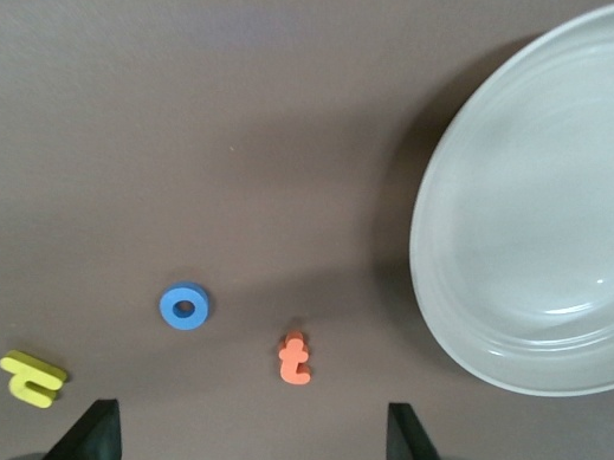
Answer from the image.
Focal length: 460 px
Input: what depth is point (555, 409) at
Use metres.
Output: 0.292 m or so.
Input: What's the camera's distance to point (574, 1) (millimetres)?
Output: Point (574, 1) sits about 216 mm away.
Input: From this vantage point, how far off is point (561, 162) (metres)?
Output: Close to 0.236 m.
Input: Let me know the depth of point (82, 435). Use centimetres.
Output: It's about 12.0 cm away.
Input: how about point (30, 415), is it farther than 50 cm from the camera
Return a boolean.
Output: false
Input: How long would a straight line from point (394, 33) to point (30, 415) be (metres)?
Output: Somewhere around 0.287 m.
